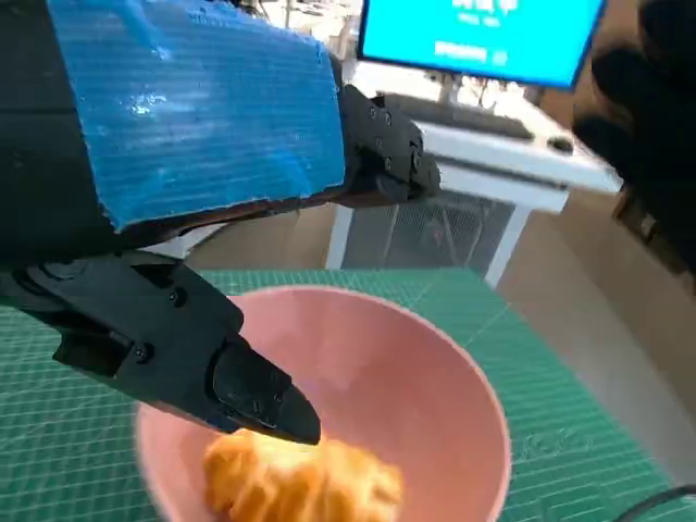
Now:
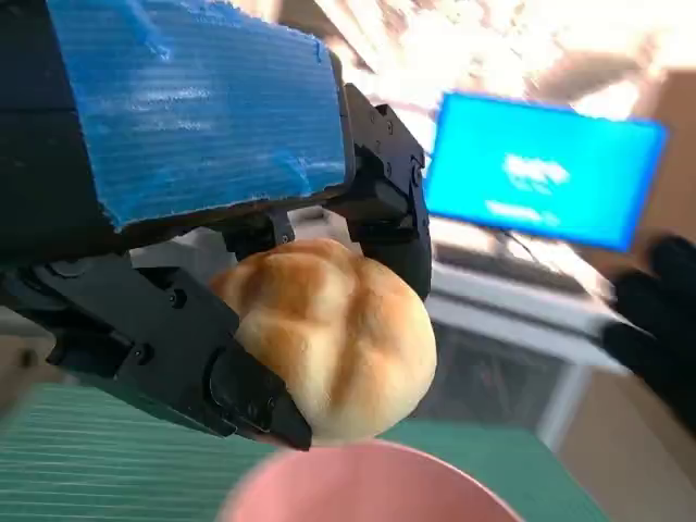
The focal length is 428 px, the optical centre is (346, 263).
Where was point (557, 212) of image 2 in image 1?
[506, 48]
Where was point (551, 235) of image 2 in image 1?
[501, 76]
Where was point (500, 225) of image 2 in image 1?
[447, 68]
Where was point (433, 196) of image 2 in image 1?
[372, 38]
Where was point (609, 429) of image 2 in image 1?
[547, 265]
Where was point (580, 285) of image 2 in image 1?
[526, 128]
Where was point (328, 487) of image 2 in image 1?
[275, 339]
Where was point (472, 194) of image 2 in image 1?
[416, 33]
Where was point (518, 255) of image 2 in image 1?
[465, 101]
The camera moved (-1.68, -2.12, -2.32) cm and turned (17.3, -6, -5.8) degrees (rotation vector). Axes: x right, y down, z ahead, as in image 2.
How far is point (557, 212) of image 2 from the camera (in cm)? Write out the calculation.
Match in image 1: (506, 48)
Lens distortion: small
Without the rotation = (506, 48) rotated by (-17.3, 6, 5.8) degrees = (556, 204)
Disparity in y = 204 - 212 = -8 px, too small to triangulate
Depth by eye ≈ 115.7 cm
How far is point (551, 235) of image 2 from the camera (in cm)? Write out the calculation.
Match in image 1: (501, 76)
Lens distortion: small
Without the rotation = (501, 76) rotated by (-17.3, 6, 5.8) degrees = (551, 229)
Disparity in y = 229 - 235 = -6 px, too small to triangulate
Depth by eye ≈ 117.2 cm
